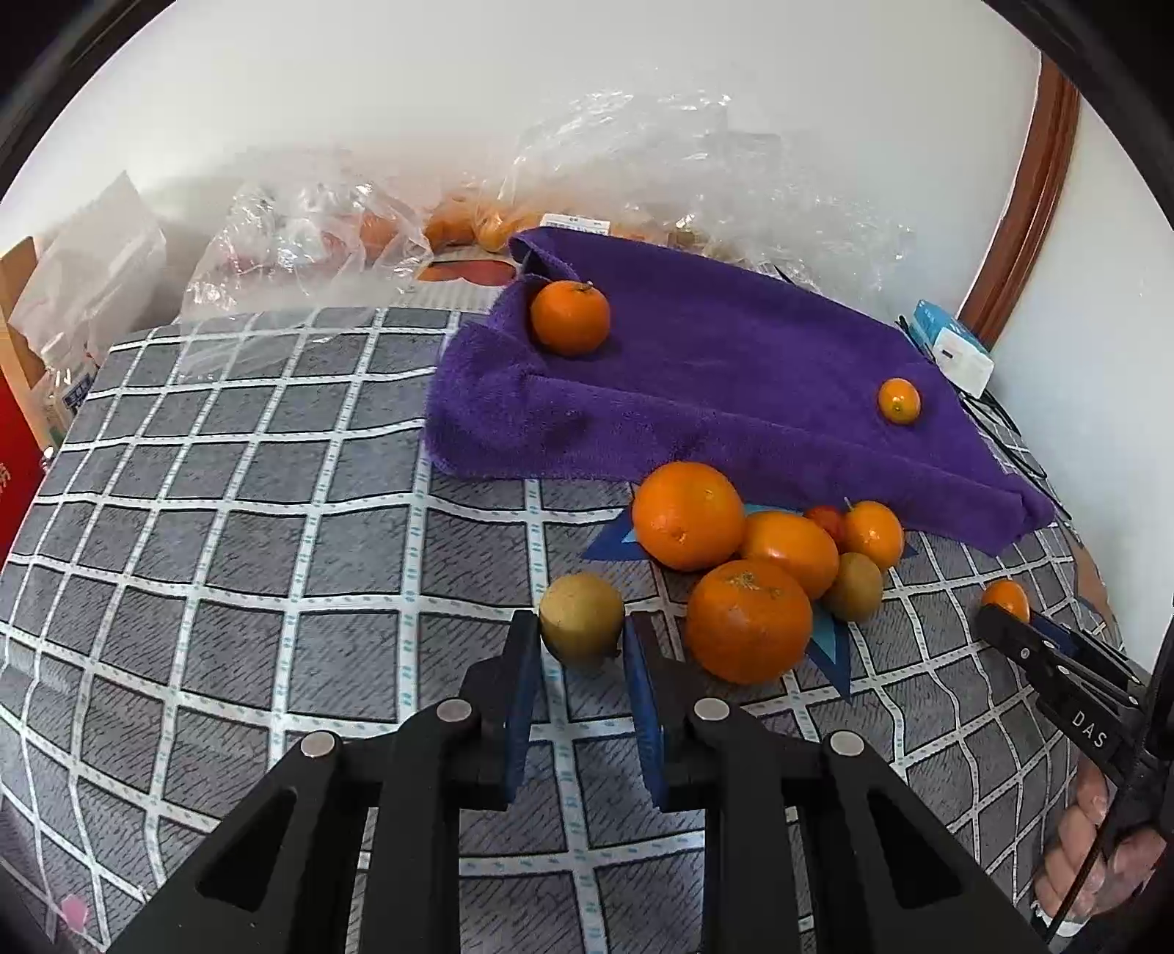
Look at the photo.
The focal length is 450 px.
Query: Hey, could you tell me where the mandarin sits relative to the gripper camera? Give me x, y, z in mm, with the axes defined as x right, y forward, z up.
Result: [-4, 203, 92]
